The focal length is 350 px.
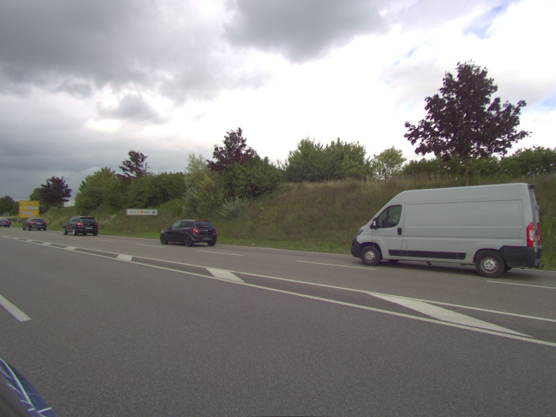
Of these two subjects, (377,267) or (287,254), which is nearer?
(377,267)

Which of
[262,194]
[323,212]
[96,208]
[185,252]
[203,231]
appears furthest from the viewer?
[96,208]

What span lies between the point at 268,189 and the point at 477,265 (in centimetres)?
2246

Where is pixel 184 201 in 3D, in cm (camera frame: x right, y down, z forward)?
(-1010, -72, 3794)

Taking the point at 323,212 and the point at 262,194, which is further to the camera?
the point at 262,194

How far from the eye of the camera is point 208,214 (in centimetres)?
3064

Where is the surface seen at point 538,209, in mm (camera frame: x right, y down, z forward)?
(6385, 10, 8268)

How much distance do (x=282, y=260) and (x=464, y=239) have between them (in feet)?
20.3

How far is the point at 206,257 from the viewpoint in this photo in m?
13.5

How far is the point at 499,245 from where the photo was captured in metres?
8.69

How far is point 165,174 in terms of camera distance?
4306cm

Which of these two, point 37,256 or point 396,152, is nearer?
point 37,256

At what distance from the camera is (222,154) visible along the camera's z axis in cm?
3336

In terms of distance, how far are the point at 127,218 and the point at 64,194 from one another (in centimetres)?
4405

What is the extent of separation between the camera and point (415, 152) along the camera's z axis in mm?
18773

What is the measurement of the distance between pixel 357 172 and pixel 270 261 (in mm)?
20167

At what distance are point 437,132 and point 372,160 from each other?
11418 millimetres

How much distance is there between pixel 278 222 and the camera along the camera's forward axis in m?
24.8

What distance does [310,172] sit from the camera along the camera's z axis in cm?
3429

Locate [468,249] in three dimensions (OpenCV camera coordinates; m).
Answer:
(5.17, 1.09, 9.19)

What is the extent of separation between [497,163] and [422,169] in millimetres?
5002

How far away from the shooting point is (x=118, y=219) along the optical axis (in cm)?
4238

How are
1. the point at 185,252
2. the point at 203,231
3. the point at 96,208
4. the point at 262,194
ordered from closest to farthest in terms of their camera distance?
the point at 185,252, the point at 203,231, the point at 262,194, the point at 96,208
